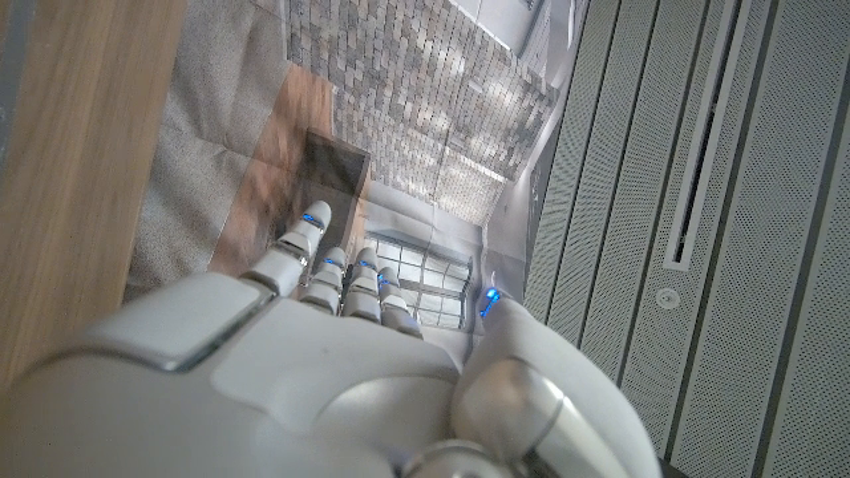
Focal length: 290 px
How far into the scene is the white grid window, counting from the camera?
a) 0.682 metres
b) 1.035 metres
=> a
